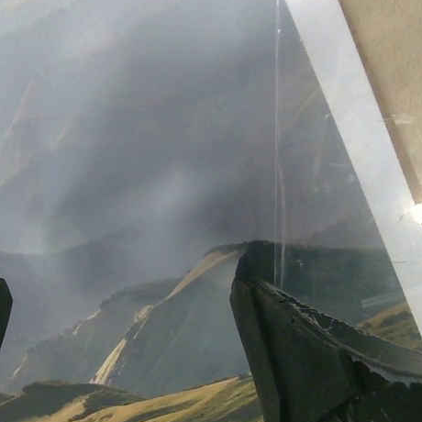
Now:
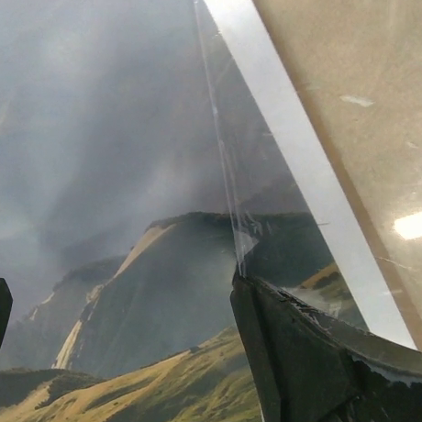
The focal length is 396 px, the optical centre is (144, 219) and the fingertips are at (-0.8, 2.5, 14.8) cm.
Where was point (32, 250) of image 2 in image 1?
[81, 266]
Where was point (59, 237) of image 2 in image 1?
[111, 254]
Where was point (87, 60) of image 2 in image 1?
[161, 79]
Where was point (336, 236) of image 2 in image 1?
[411, 275]
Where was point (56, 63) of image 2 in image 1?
[127, 81]
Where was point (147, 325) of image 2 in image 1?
[195, 348]
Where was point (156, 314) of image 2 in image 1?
[206, 338]
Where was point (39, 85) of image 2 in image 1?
[107, 102]
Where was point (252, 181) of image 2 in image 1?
[326, 213]
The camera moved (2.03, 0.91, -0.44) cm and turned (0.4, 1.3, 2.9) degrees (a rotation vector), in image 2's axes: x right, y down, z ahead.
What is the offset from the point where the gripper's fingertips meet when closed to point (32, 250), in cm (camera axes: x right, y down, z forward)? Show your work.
Match in image 1: (81, 266)
Lens distortion: small
Corrected for the turn = (81, 266) rotated by (-0.4, -1.3, -2.9) degrees = (74, 272)
Shift in x = 74 − 32 = 42 px
Pixels from centre = 74 − 144 = -70 px
Depth = (focal length × move right − pixels from centre × move ahead) ÷ shift = (396 × 2.03 − (-70) × (-0.44)) ÷ 42 = (803.88 − 30.8) ÷ 42 = 773.08 ÷ 42 = 18.4 cm
Right of the camera = (x − centre x) × depth ÷ focal length = (32 − 144) × 18.4 ÷ 396 = -5.2 cm
Down from the camera = (y − centre y) × depth ÷ focal length = (250 − 219) × 18.4 ÷ 396 = 1.4 cm
From the fingertips = (right, down, depth) − fingertips = (-5.2, 1.4, 18.4) − (-0.8, 2.5, 14.8) = (-4.4, -1.1, 3.6) cm
Would the fingertips close on that exact spot? no
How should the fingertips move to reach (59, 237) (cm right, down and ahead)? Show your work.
Match in image 1: (111, 254)
Lens distortion: small
Corrected for the turn = (111, 254) rotated by (-0.4, -1.3, -2.9) degrees = (104, 259)
Shift in x = 104 − 59 = 45 px
Pixels from centre = 104 − 144 = -40 px
Depth = (focal length × move right − pixels from centre × move ahead) ÷ shift = (396 × 2.03 − (-40) × (-0.44)) ÷ 45 = (803.88 − 17.6) ÷ 45 = 786.28 ÷ 45 = 17.5 cm
Right of the camera = (x − centre x) × depth ÷ focal length = (59 − 144) × 17.5 ÷ 396 = -3.8 cm
Down from the camera = (y − centre y) × depth ÷ focal length = (237 − 219) × 17.5 ÷ 396 = 0.8 cm
From the fingertips = (right, down, depth) − fingertips = (-3.8, 0.8, 17.5) − (-0.8, 2.5, 14.8) = (-3.0, -1.7, 2.7) cm
Would the fingertips close on that exact spot? no
